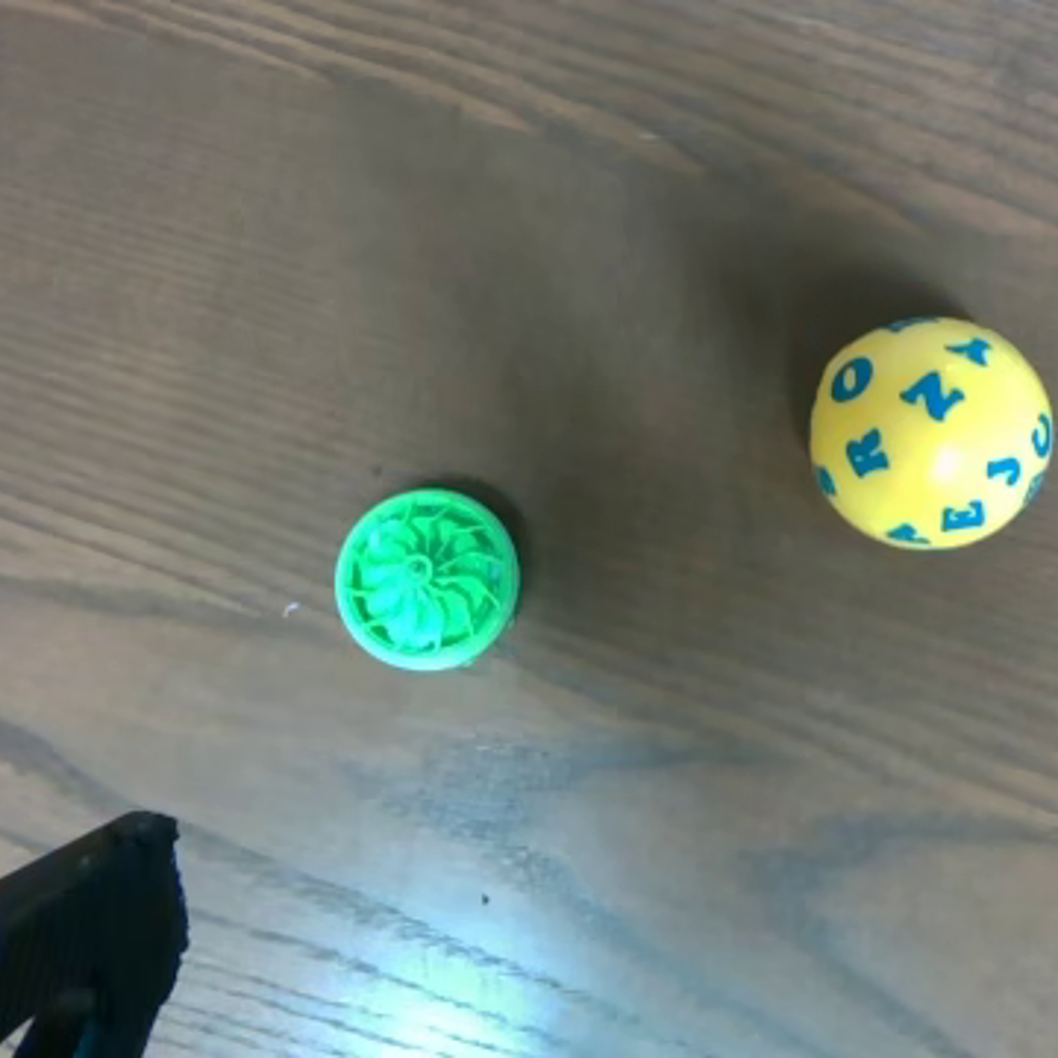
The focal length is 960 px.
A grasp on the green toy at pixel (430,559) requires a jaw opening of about 0.05 metres.
